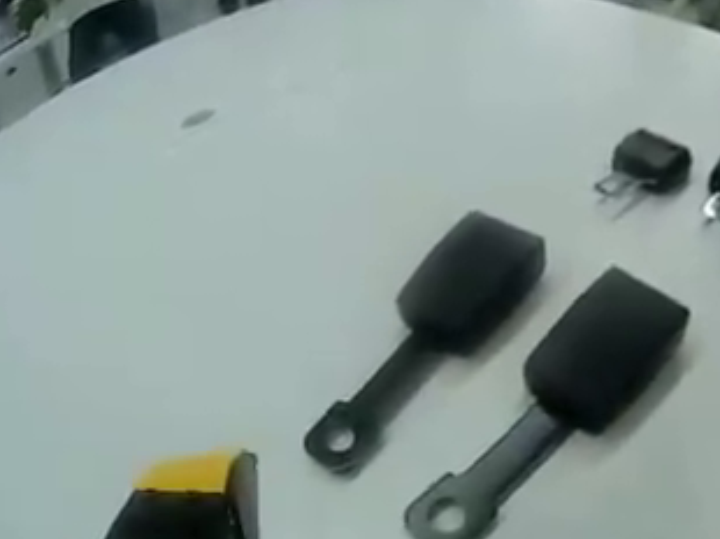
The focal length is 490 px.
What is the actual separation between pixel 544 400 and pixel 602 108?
0.305 m

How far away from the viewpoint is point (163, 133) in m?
0.459

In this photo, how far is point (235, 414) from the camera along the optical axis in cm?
22.5

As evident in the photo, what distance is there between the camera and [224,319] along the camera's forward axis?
0.886 feet

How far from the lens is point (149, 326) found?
0.902ft

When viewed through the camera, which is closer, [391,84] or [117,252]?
[117,252]

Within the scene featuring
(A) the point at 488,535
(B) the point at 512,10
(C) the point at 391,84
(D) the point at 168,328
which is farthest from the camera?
(B) the point at 512,10

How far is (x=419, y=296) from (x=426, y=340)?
22 mm

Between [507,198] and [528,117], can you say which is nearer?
[507,198]

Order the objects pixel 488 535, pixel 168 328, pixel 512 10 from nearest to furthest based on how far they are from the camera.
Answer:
1. pixel 488 535
2. pixel 168 328
3. pixel 512 10

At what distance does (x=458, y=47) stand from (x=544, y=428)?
1.527 ft

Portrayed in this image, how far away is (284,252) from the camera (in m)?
0.303

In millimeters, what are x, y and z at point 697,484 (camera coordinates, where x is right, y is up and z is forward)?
(130, -95, 155)

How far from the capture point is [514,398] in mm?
207

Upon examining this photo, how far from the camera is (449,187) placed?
32.6 cm

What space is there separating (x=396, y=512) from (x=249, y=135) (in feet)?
1.116

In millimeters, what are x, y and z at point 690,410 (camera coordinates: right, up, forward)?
(143, -69, 179)

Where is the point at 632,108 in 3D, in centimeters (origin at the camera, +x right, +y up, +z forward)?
(23.8, 14.5, 37.2)

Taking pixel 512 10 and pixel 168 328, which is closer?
pixel 168 328

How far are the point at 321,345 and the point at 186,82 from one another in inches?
18.32

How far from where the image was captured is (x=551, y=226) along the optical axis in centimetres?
28.1

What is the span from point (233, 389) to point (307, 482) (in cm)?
6.3

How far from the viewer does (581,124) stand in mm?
364
